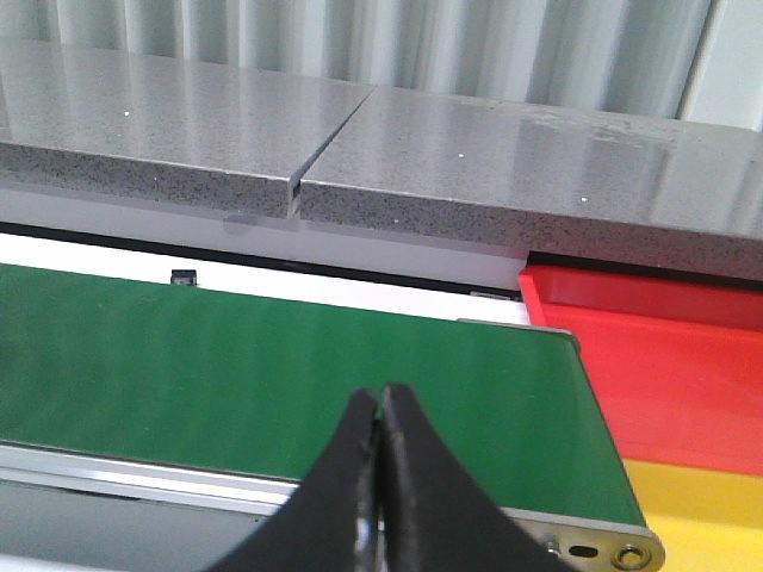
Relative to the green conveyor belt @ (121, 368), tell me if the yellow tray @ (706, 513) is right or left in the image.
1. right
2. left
1
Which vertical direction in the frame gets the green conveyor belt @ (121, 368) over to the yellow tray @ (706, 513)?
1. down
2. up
1
